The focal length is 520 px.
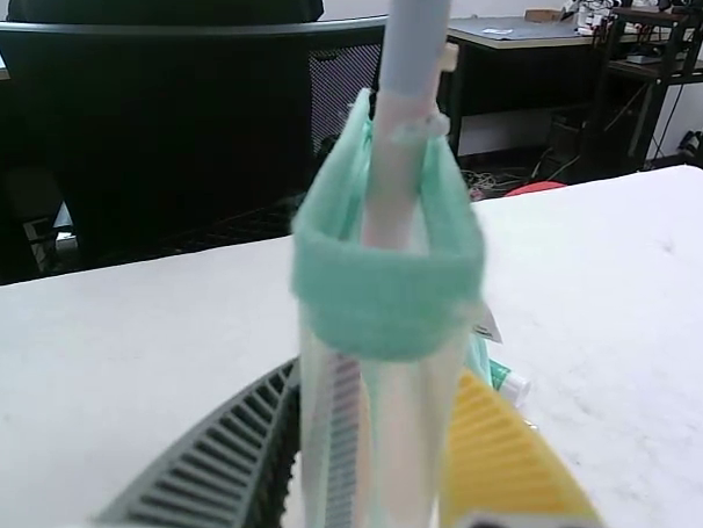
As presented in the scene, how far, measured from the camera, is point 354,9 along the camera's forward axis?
79.22 inches

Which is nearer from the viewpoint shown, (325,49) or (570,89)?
(325,49)

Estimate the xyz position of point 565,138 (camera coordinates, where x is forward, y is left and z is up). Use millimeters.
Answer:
(2362, -954, 558)

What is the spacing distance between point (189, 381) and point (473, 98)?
7.125 ft

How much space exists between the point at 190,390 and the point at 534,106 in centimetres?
238.4

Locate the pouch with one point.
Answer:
[384, 277]

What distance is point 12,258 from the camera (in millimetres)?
1262

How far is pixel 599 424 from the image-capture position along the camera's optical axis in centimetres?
34.2

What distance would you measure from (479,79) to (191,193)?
1.859 metres

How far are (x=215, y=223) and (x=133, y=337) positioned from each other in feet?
1.114

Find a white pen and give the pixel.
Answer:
[407,102]

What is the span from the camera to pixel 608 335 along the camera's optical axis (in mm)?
416

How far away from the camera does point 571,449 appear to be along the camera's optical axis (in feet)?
1.070

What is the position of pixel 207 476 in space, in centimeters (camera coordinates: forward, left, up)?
(8.9, 2.5, -3.6)

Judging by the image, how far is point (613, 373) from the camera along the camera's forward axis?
383 mm

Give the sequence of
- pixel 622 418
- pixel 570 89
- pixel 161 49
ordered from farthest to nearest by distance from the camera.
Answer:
pixel 570 89 > pixel 161 49 > pixel 622 418

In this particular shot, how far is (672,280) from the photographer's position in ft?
1.566

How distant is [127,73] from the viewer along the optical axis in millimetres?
551

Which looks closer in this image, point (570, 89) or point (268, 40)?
point (268, 40)
